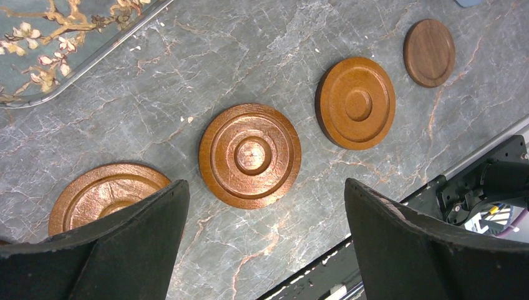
Relative to the darker brown coaster located at <250, 146>, tell me if the floral rectangular tray located at <61, 34> is right or left in the image. Answer: left
To bring the darker brown coaster located at <250, 146> over to the floral rectangular tray located at <61, 34>, does the robot need to move it down or up in the image? Answer: up
